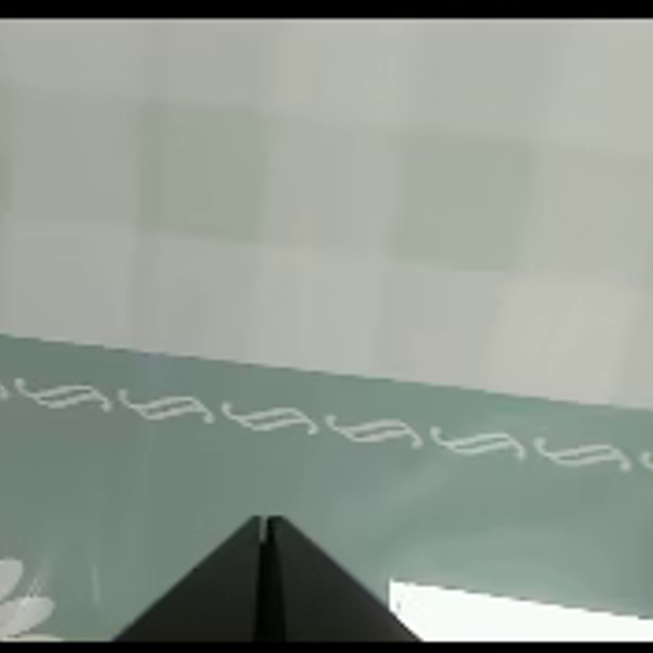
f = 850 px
Distance of the spot at x=495, y=484 from the lens in mm? Answer: about 315 millimetres
what depth is the spot at x=536, y=306 at
Give it in mm. Answer: about 292 millimetres
i need the depth for the spot at x=239, y=484
Give it in mm. Answer: about 314 millimetres
Depth estimate for the spot at x=584, y=435, please. Give it in mm. Answer: about 308 millimetres
what's the real distance the spot at x=57, y=346 to the spot at x=536, y=306
Give it in mm. Answer: about 166 millimetres
Find the real distance, not the image one, between the spot at x=239, y=484 and the spot at x=495, y=484. Give it in mm. Answer: about 94 millimetres
depth from camera for the spot at x=46, y=113
Give it in mm. Answer: about 273 millimetres
Give me the depth of the spot at x=57, y=346. Give it in mm. Answer: about 297 millimetres
